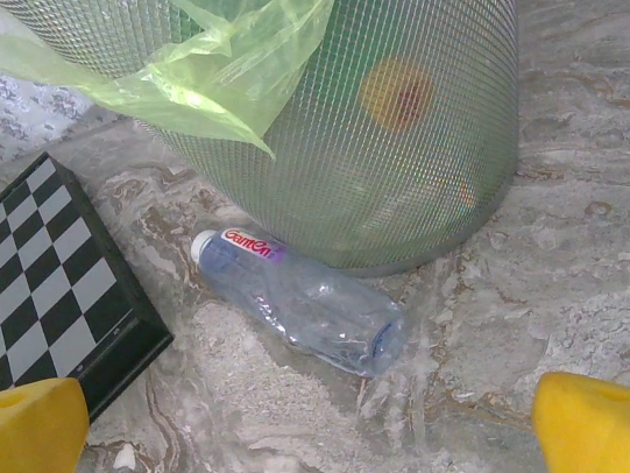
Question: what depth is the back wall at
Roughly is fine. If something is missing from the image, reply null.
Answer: null

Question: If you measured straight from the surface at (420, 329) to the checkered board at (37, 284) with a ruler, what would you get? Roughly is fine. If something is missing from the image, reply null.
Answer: The actual distance between the surface at (420, 329) and the checkered board at (37, 284) is close to 36 cm.

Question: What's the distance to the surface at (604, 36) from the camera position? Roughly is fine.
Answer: The camera sees the surface at (604, 36) at a depth of 35 cm.

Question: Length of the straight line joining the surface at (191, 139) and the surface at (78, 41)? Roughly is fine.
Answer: The actual distance between the surface at (191, 139) and the surface at (78, 41) is close to 7 cm.

